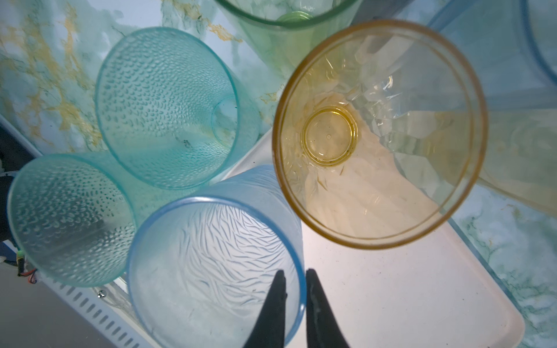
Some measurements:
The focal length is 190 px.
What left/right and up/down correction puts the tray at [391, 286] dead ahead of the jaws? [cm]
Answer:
12.7 to the right, 14.4 down
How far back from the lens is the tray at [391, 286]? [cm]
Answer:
24.6
